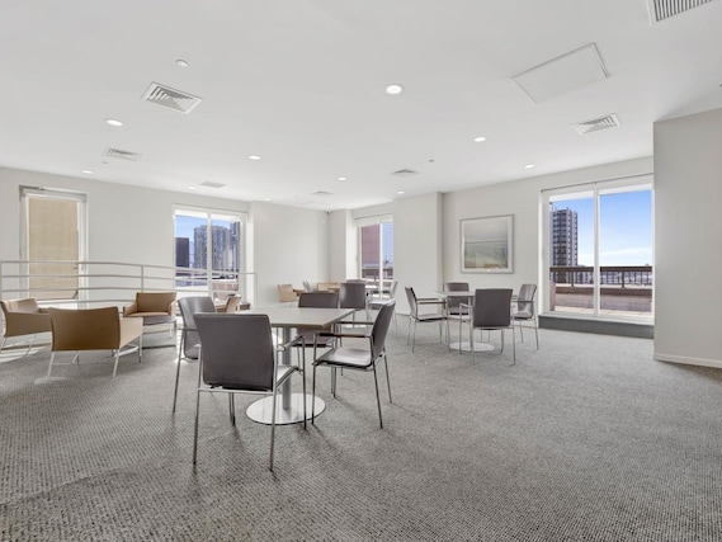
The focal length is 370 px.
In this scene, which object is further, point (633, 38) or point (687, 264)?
point (687, 264)

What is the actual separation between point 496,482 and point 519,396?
4.57 ft

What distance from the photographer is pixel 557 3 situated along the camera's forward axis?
7.45 feet

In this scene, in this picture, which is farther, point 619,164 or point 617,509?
point 619,164

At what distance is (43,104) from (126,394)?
9.77ft

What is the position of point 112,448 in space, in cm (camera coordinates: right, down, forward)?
(-151, 108, 231)

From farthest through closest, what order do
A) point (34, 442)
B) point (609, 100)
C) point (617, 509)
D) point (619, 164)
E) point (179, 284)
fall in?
1. point (179, 284)
2. point (619, 164)
3. point (609, 100)
4. point (34, 442)
5. point (617, 509)

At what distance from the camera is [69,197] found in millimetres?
6841

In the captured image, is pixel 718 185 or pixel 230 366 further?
pixel 718 185

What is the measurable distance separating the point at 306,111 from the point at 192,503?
3.48m

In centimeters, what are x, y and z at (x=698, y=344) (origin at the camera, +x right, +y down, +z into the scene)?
(376, 82, 396)

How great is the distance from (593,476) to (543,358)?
2632 mm

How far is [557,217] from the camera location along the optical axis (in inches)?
266

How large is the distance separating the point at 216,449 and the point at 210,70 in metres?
2.89

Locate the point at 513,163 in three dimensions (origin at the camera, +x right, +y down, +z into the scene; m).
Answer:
(2.44, -1.72, 5.80)

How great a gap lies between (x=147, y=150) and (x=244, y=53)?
313 centimetres

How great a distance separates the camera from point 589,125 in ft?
13.9

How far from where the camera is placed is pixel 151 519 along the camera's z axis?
5.40 feet

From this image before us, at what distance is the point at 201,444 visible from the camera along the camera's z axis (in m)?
2.35

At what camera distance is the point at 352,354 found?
274 centimetres

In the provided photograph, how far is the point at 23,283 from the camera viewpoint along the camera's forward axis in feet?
21.1

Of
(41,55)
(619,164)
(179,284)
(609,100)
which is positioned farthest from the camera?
(179,284)

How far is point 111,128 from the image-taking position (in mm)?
4416
